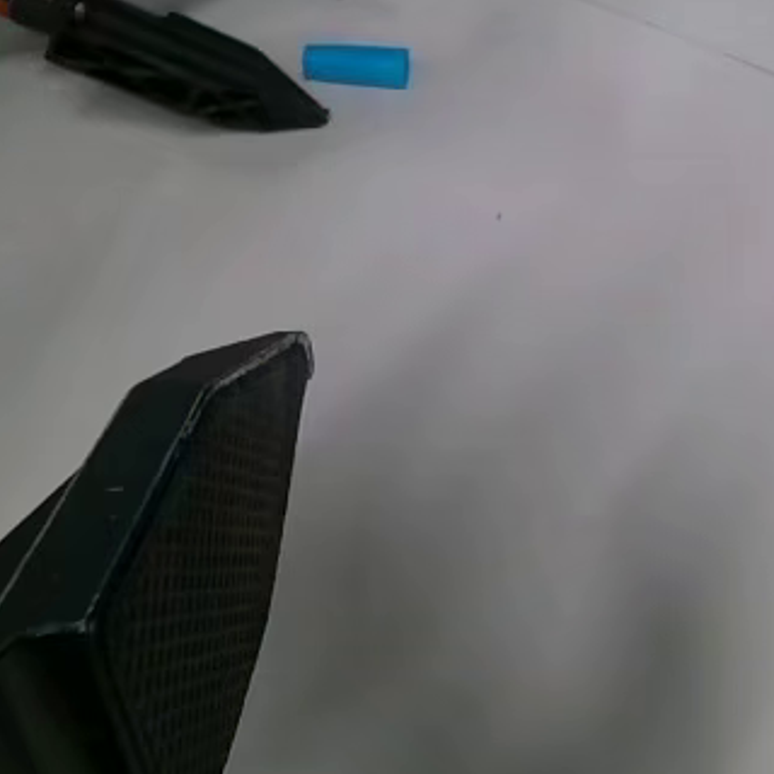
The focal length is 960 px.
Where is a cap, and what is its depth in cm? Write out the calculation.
Location: (359, 68)
Opposite edges: (303, 66), (409, 66)
Size in the image = 409 − 303 = 106 px
Actual size ≈ 3.4 cm
Depth = focal length × actual size / size in the image = 960 × 3.4 / 106 = 30.8 cm
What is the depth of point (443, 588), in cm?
19.5
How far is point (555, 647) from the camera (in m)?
0.189
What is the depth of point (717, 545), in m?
0.206
